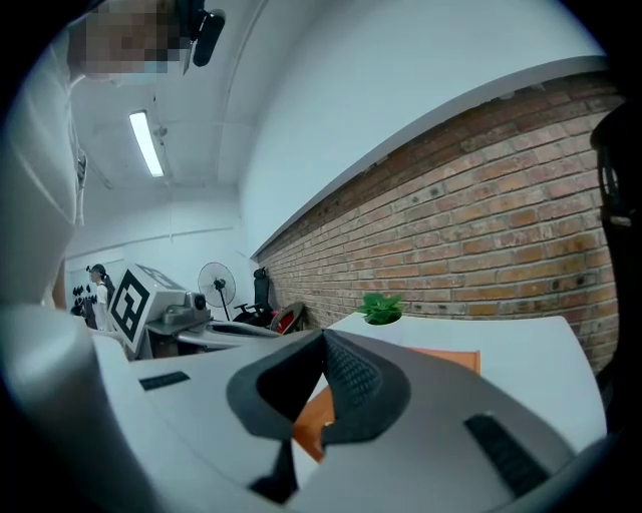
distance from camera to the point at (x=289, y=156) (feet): 4
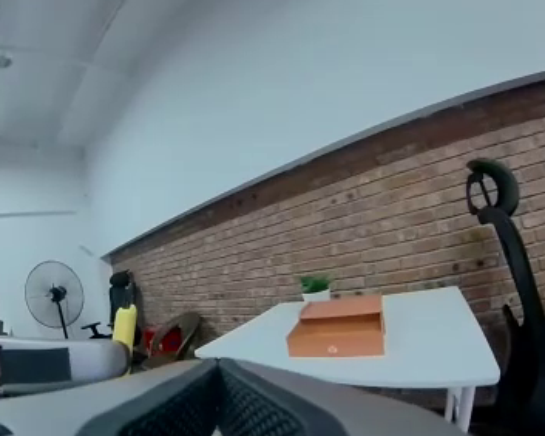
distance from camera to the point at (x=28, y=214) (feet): 7
